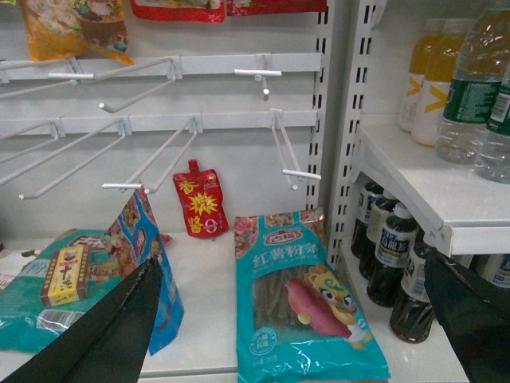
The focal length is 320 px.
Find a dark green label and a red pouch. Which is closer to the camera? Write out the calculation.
Dark green label: pixel (472, 99), depth ≈ 42.1 cm
Red pouch: pixel (199, 189), depth ≈ 68.6 cm
Depths: 42.1 < 68.6
Answer: dark green label
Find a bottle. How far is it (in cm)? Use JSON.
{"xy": [484, 55], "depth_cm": 40.0}
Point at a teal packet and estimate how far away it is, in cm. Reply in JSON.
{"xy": [304, 330], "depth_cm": 46.0}
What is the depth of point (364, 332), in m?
0.471
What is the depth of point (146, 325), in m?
0.088
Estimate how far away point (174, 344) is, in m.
0.492
